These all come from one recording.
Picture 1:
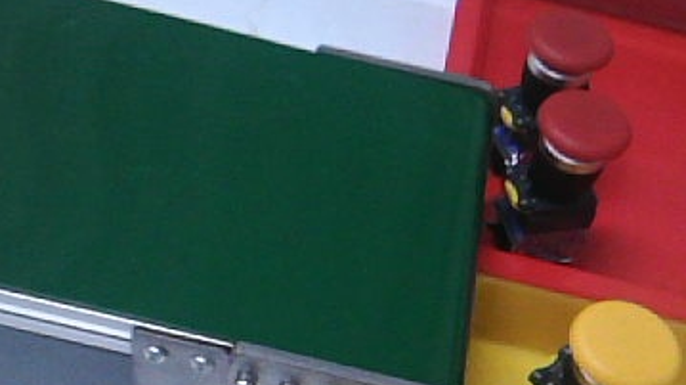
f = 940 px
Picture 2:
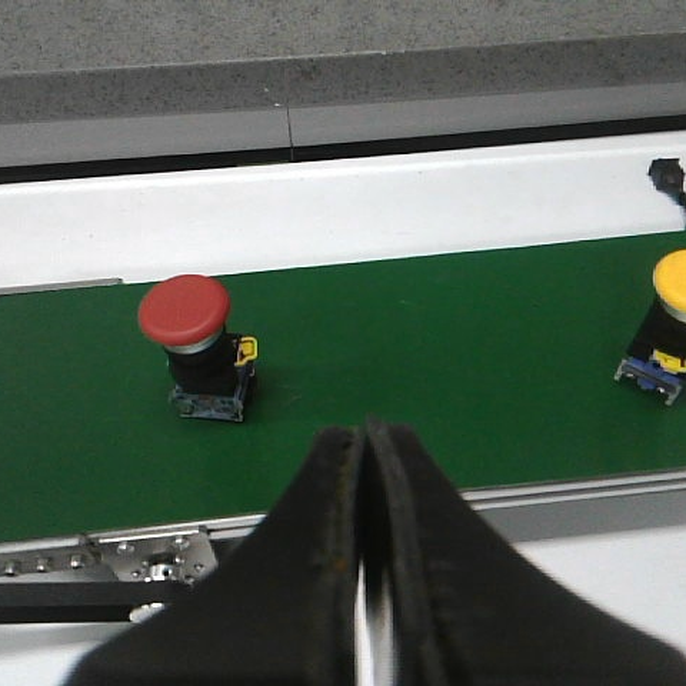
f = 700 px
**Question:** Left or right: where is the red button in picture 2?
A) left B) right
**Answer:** A) left

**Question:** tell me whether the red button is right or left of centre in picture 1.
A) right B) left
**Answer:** A) right

